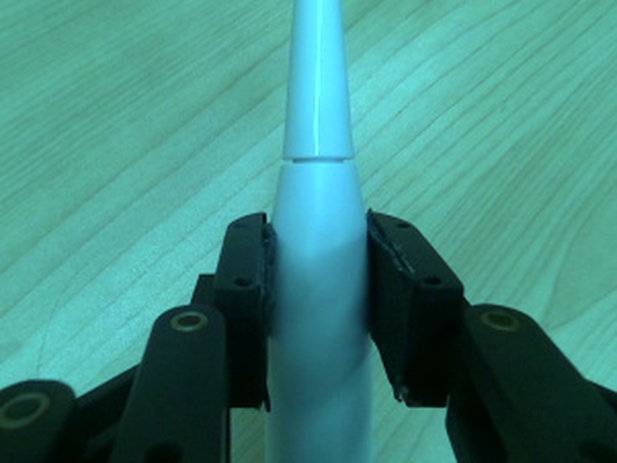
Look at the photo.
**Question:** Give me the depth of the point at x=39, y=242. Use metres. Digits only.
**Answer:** 0.134

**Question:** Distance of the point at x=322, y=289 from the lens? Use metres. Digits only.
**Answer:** 0.092

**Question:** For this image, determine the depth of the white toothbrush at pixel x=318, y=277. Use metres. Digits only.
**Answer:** 0.092

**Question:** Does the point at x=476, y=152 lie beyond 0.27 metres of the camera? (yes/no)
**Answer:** no

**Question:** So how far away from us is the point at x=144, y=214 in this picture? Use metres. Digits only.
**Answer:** 0.141

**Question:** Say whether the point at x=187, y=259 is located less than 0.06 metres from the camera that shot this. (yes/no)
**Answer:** no

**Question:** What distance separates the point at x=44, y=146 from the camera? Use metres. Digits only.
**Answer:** 0.139

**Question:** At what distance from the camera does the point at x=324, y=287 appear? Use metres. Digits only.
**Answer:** 0.092

